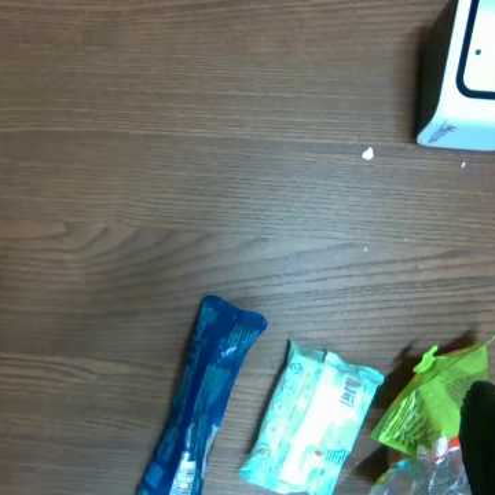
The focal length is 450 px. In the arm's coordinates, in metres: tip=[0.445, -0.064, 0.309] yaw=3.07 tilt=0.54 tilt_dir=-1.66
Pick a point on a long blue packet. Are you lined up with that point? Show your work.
Long blue packet: pixel (231, 327)
Spot straight below the gripper: (213, 317)
Gap right in the picture: about 0.016 m
Gap up in the picture: about -0.008 m
Picture right, in the arm's axes = (cos(yaw), sin(yaw)) = (cos(3.07), sin(3.07)) = (-0.997, 0.072)
Picture up, in the arm's axes = (-sin(yaw), cos(yaw)) = (-0.072, -0.997)
Move = gap right * picture right + gap up * picture up = 0.016 * (-0.997, 0.072) + (-0.008) * (-0.072, -0.997) = (-0.015, 0.009) m
New position = tip + move = (0.445, -0.064) + (-0.015, 0.009) = (0.430, -0.055) m
Length of the move = sqrt((-0.015)^2 + 0.009^2) = 0.017 m
Lined up (within 0.02 m)? 0.017 < 0.02, so yes
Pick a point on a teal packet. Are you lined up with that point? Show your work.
Teal packet: pixel (325, 391)
Spot straight below the gripper: (213, 317)
Gap right in the picture: about 0.094 m
Gap up in the picture: about -0.059 m
Picture right, in the arm's axes = (cos(yaw), sin(yaw)) = (cos(3.07), sin(3.07)) = (-0.997, 0.072)
Picture up, in the arm's axes = (-sin(yaw), cos(yaw)) = (-0.072, -0.997)
Move = gap right * picture right + gap up * picture up = 0.094 * (-0.997, 0.072) + (-0.059) * (-0.072, -0.997) = (-0.089, 0.066) m
New position = tip + move = (0.445, -0.064) + (-0.089, 0.066) = (0.356, 0.002) m
Length of the move = sqrt((-0.089)^2 + 0.066^2) = 0.111 m
Lined up (within 0.02 m)? 0.111 >= 0.02, so no
